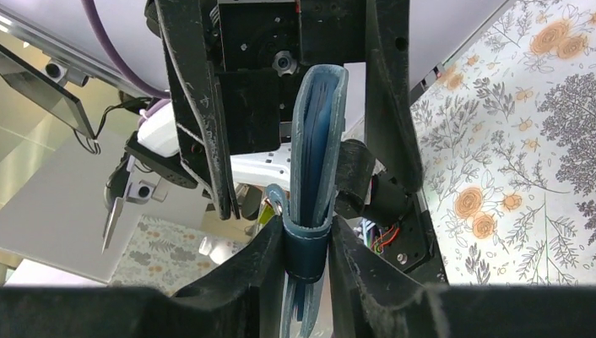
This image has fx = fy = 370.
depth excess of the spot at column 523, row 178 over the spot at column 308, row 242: 0.245 m.
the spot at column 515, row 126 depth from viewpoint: 0.412 m.
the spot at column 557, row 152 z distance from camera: 0.351 m.
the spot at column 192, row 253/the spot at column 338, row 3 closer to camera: The spot at column 338, row 3.
